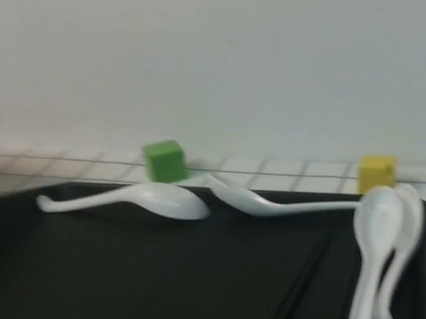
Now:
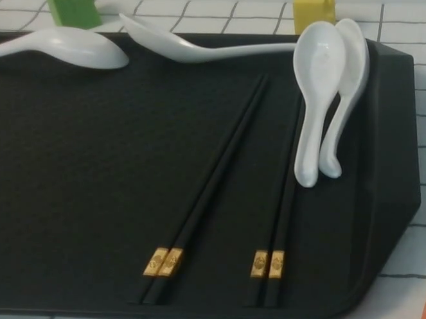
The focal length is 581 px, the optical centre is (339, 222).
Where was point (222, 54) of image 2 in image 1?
[292, 209]
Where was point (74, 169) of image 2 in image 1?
[152, 310]
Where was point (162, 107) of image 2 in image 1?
[234, 256]
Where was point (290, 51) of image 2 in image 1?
[352, 208]
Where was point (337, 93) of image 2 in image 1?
[393, 249]
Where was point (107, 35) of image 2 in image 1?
[192, 189]
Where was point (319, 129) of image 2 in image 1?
[375, 283]
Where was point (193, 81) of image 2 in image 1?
[262, 233]
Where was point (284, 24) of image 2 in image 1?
[348, 182]
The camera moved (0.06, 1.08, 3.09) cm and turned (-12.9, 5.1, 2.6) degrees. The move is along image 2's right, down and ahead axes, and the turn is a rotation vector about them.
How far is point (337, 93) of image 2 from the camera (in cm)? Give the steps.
Match in image 1: (393, 249)
Lens distortion: small
With the camera's turn undone = (393, 249) rotated by (12.9, -5.1, -2.6) degrees = (340, 116)
Shift in y = 116 - 93 = 23 px
Pixels from centre = 116 - 222 = -106 px
Depth = (focal length × move down - pixels from centre × move ahead) / shift = (581 × 1.08 - (-106) × 3.09) / 23 = (627.48 - (-327.54)) / 23 = 955.02 / 23 = 41.5 cm
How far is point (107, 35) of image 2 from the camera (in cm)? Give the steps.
Match in image 1: (192, 189)
Lens distortion: small
With the camera's turn undone = (192, 189) rotated by (12.9, -5.1, -2.6) degrees = (124, 59)
Shift in y = 59 - 35 = 24 px
Pixels from centre = 59 - 222 = -163 px
Depth = (focal length × move down - pixels from centre × move ahead) / shift = (581 × 1.08 - (-163) × 3.09) / 24 = (627.48 - (-503.67)) / 24 = 1131.15 / 24 = 47.1 cm
